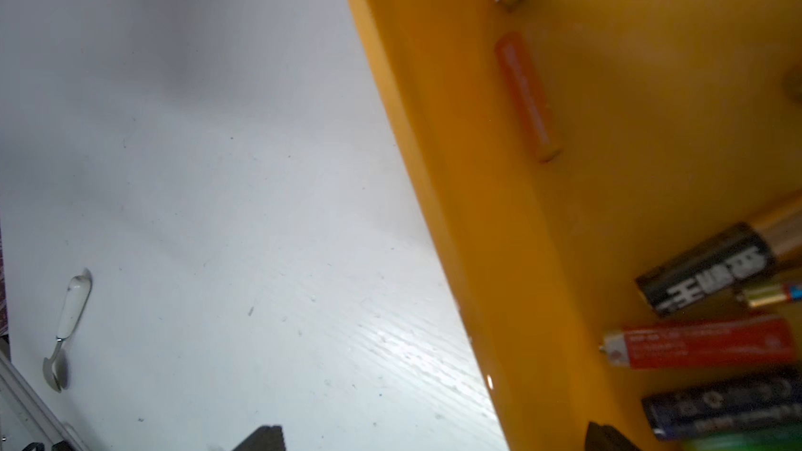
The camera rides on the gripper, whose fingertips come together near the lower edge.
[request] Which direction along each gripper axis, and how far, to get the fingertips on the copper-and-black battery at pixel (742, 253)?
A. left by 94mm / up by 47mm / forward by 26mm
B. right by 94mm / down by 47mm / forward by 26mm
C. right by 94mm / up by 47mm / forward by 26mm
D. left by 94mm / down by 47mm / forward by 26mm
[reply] C
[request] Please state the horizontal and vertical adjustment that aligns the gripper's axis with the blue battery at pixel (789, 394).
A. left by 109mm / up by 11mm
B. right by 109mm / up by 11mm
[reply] B
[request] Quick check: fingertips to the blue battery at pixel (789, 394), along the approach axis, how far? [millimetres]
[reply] 8mm.
